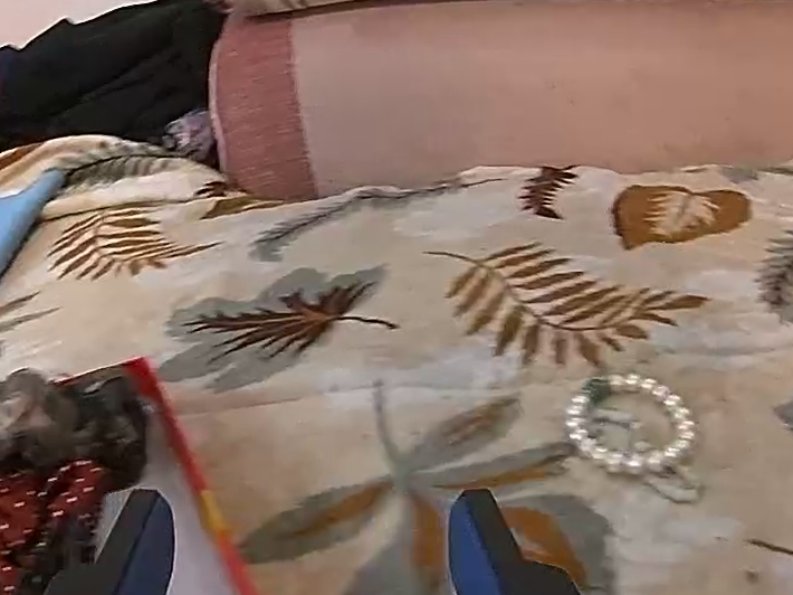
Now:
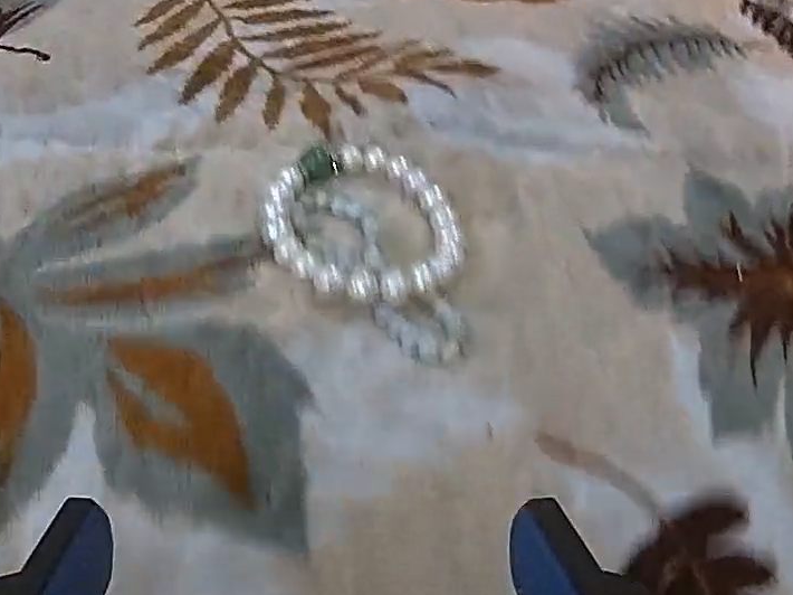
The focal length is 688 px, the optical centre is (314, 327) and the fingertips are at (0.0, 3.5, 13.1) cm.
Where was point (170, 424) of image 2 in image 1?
[533, 551]
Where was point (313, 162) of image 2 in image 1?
[593, 389]
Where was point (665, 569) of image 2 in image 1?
out of view
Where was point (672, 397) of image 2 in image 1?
out of view
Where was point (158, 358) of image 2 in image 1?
[520, 516]
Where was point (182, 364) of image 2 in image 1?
[535, 518]
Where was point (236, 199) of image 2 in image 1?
[550, 418]
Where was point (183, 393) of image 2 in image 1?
[538, 533]
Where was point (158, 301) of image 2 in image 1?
[514, 484]
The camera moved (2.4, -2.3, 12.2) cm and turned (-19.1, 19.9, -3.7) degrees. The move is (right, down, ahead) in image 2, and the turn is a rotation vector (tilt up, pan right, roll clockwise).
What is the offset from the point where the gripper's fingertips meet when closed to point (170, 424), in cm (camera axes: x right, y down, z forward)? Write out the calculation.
Same point in image 1: (533, 551)
Lens distortion: too large to triangulate
Estimated depth ≈ 16.3 cm
Right of the camera = (x - centre x) * depth / focal length = (170 - 314) * 16.3 / 688 = -3.4 cm
Down from the camera = (y - centre y) * depth / focal length = (424 - 327) * 16.3 / 688 = 2.3 cm
From the fingertips = (right, down, depth) - fingertips = (-3.4, 2.3, 16.3) - (0.0, 3.5, 13.1) = (-3.4, -1.2, 3.2) cm
Would the fingertips close on that exact spot? no
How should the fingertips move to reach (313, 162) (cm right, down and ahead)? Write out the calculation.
Same point in image 1: (593, 389)
Lens distortion: too large to triangulate
Estimated depth ≈ 23.2 cm
Right of the camera = (x - centre x) * depth / focal length = (313 - 314) * 23.2 / 688 = 0.0 cm
Down from the camera = (y - centre y) * depth / focal length = (162 - 327) * 23.2 / 688 = -5.6 cm
From the fingertips = (right, down, depth) - fingertips = (0.0, -5.6, 23.2) - (0.0, 3.5, 13.1) = (0.0, -9.1, 10.1) cm
Would the fingertips close on that exact spot? no
